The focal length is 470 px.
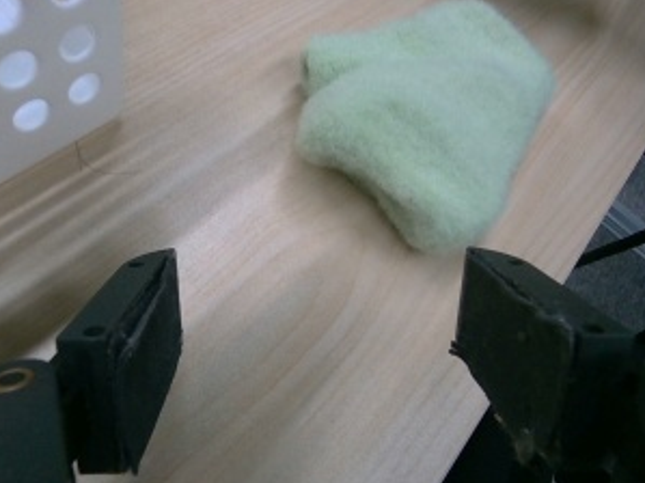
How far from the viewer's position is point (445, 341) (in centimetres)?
14.3

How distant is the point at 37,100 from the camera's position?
105mm

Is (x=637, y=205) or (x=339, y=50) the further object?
(x=637, y=205)

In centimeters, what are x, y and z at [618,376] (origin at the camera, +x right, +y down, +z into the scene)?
(4.1, 1.9, 6.8)

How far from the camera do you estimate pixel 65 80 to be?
4.24 inches

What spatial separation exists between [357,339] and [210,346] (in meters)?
0.04

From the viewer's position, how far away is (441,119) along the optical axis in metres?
0.15

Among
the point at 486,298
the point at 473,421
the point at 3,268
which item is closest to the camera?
the point at 486,298

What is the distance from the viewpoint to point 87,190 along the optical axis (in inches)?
5.02

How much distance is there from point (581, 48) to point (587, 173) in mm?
79

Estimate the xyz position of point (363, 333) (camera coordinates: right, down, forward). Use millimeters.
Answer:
(11, 26, 136)

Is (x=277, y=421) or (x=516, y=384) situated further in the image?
(x=277, y=421)

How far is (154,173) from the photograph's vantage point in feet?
0.45

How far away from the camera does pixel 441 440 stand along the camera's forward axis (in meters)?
0.13

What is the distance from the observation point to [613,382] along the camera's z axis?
0.224 feet

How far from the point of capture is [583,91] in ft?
0.72

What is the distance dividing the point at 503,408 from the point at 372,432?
0.165ft

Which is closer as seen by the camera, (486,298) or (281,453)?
(486,298)

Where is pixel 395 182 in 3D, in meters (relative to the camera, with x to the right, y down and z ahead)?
(0.021, -0.017, 0.139)

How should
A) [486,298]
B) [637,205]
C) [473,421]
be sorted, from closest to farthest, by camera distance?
[486,298], [473,421], [637,205]

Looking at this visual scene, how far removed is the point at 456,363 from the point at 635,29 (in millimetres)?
225

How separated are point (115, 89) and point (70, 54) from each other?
23 mm
